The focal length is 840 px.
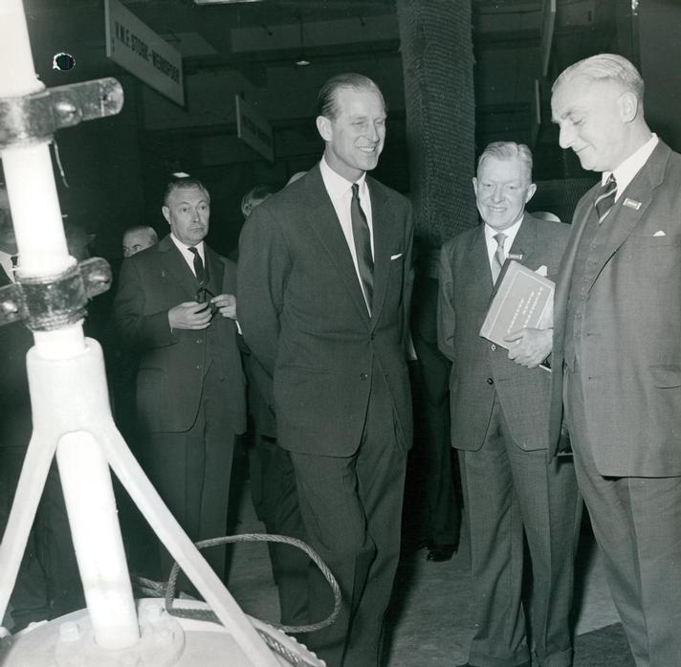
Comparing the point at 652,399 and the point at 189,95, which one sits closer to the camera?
the point at 652,399

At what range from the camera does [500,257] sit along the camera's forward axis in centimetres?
287

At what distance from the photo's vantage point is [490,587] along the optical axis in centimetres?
293

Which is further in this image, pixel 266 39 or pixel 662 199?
pixel 266 39

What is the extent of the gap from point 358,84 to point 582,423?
4.23 ft

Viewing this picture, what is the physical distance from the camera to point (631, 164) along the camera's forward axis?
2.26 metres

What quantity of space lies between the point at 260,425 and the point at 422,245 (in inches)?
44.9

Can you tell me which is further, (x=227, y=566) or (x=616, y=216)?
(x=227, y=566)

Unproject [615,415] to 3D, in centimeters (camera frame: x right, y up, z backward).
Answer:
(74, -22, -225)

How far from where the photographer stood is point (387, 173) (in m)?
18.0

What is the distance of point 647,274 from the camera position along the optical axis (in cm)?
217

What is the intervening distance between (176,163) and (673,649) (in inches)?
588

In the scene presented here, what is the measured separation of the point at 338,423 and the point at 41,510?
4.65 feet

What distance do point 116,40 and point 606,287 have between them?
3.35 meters

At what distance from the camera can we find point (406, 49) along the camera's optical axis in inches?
147

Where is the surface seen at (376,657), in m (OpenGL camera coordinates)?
(0.12, -1.09, -2.83)

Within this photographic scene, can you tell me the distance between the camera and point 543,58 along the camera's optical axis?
5.10 meters

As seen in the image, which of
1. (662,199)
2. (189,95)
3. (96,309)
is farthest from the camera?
(189,95)

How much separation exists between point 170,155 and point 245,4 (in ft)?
16.6

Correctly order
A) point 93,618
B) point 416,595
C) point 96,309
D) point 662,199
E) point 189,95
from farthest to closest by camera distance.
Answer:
point 189,95 > point 96,309 > point 416,595 > point 662,199 > point 93,618

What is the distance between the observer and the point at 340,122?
2.74 metres

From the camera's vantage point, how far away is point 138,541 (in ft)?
13.6

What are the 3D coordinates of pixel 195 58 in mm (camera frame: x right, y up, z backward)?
(-2203, 4173, -12766)
